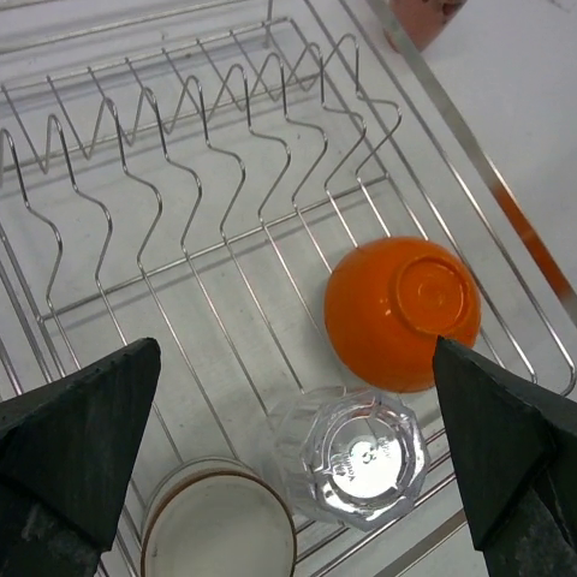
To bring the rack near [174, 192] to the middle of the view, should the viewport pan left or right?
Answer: Left
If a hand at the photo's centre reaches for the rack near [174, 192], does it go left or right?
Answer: Left
